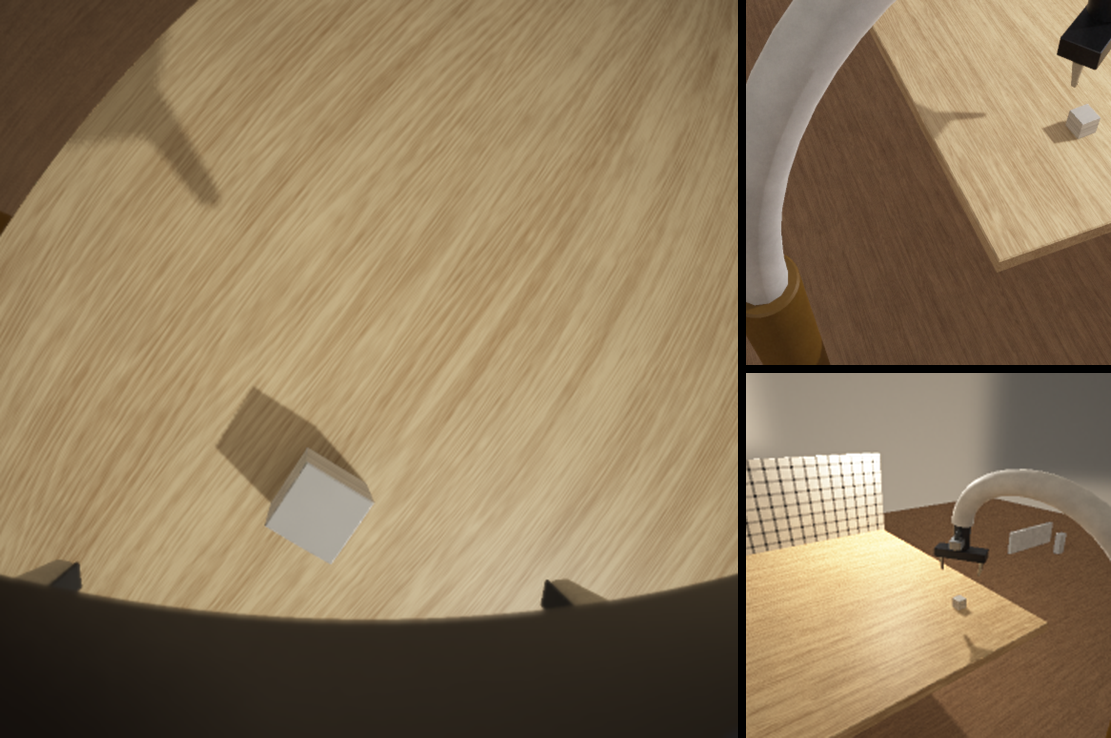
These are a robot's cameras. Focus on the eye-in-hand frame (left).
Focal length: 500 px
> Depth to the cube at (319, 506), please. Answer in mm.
195 millimeters
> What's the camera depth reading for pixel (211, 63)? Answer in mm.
215 millimeters
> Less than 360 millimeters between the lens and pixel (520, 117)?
Yes
